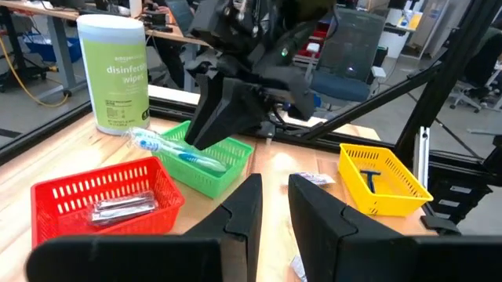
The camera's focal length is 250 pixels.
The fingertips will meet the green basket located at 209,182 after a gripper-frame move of 8 centimetres to the left, 13 centimetres down and 25 centimetres forward.
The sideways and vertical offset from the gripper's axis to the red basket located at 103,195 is 23 centimetres to the left and 14 centimetres down.
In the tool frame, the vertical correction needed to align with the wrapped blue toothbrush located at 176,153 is 10 centimetres down.
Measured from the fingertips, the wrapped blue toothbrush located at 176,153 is 33 centimetres away.
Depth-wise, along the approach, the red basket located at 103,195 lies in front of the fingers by 22 centimetres.
